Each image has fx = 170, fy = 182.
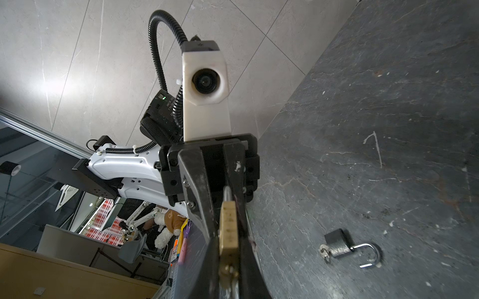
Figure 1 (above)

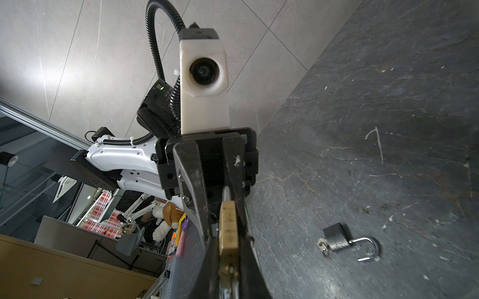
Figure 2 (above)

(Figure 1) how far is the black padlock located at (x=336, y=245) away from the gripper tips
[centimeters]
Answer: Close to 24.2 cm.
